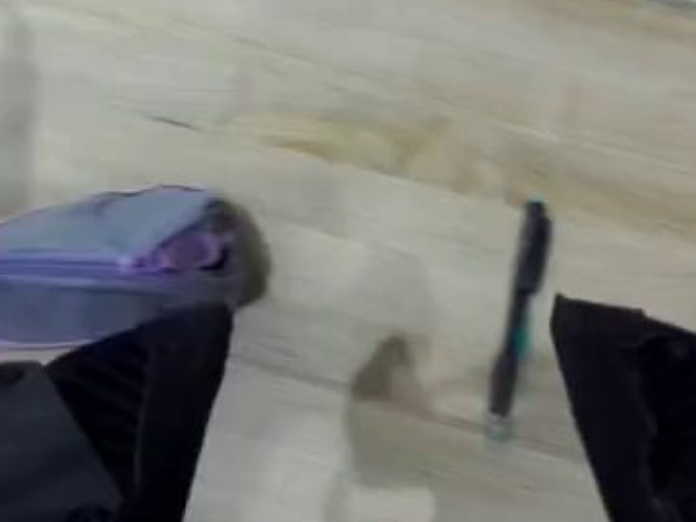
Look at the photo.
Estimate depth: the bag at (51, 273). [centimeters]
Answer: From the viewpoint of this photo, the bag at (51, 273) is 35.7 cm away.
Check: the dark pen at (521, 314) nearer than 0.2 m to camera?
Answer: Nope.
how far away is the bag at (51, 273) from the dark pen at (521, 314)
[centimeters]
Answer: The vector from the dark pen at (521, 314) to the bag at (51, 273) has a length of 25.4 cm.
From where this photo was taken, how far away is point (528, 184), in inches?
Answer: In this image, the depth of point (528, 184) is roughly 16.8 in.
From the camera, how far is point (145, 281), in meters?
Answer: The camera sees point (145, 281) at a depth of 0.359 m.
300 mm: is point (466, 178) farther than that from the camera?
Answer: Yep.
